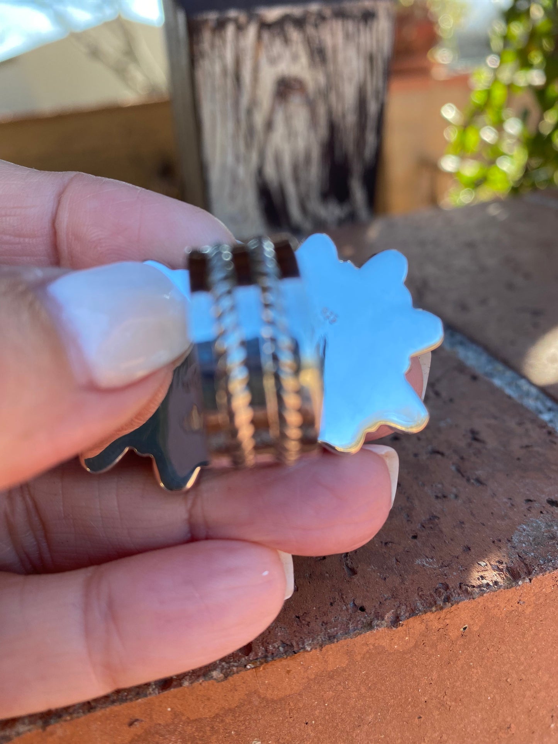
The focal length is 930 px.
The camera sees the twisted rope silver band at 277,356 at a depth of 0.090 m.
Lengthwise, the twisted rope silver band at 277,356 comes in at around 0.022 m.
